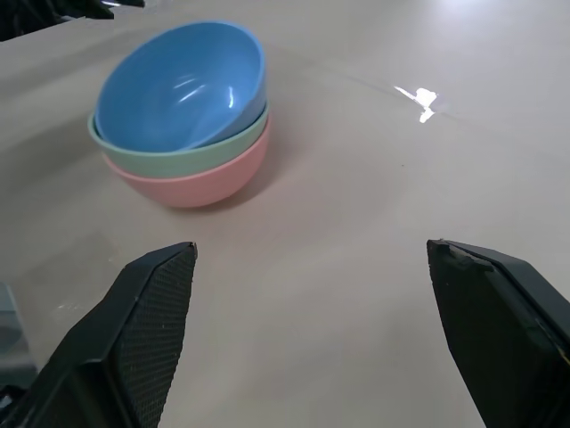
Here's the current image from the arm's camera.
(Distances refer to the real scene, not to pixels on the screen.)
Query: How far is the spot at [490, 294] away from the spot at [452, 336]? Round it.
Result: approx. 0.02 m
Query: depth check: the spot at [464, 277] beyond the spot at [450, 228]? (yes/no)
Result: no
Query: Need depth of the spot at [121, 312] from the camera. Round it.
Result: approx. 0.06 m
Query: Tell me the distance from the camera to the spot at [111, 313]. Round it.
Result: approx. 0.06 m
Query: Tell me if the spot at [452, 336] is nearer to the camera than 0.04 m. (yes/no)
Result: no
Query: please estimate depth for the spot at [117, 136]
Round it.
Result: approx. 0.25 m
Query: Find the distance between the spot at [490, 294] and the camera. Round it.
Result: approx. 0.07 m
